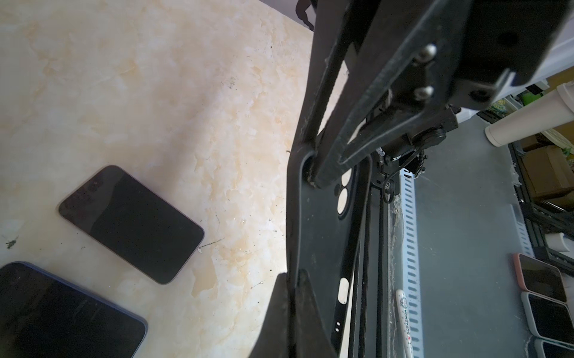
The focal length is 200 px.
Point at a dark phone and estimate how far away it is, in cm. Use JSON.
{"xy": [116, 210], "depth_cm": 23.8}
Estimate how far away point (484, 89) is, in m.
0.08
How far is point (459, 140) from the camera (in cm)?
56.1
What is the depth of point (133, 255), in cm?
23.0
